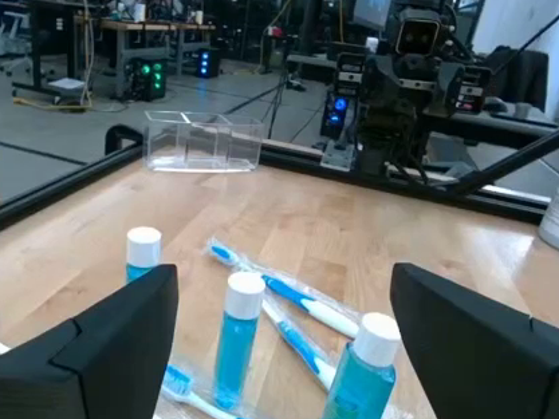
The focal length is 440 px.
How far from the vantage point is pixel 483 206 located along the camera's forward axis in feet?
2.33

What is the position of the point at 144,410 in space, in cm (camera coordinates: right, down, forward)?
(-2.6, 3.8, 8.1)

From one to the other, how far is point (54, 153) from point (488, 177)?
288.8 cm

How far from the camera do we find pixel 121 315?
0.242ft

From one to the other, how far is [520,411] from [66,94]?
15.179 feet

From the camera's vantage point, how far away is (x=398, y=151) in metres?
0.74

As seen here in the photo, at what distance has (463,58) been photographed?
0.61 meters

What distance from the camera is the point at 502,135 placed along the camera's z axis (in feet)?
3.94

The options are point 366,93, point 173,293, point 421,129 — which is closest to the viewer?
point 173,293

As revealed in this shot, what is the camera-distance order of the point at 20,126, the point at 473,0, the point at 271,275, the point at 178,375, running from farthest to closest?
the point at 473,0, the point at 20,126, the point at 271,275, the point at 178,375

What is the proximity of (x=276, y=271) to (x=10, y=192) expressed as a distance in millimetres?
2342

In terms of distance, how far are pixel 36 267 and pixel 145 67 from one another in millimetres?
4486

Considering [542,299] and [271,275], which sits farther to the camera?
[542,299]

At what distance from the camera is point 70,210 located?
48.3cm

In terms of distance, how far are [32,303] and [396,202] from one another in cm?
52.1

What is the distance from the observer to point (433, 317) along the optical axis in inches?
3.53

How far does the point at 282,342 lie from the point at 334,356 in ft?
0.14

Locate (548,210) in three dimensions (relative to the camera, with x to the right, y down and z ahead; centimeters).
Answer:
(37.0, 0.1, 63.0)

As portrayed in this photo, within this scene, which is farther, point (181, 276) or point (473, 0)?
point (473, 0)

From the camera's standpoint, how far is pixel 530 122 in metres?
1.22

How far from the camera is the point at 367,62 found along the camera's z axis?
540mm

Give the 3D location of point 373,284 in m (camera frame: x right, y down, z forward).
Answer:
(0.095, 0.077, 0.457)

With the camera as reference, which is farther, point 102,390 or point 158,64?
point 158,64
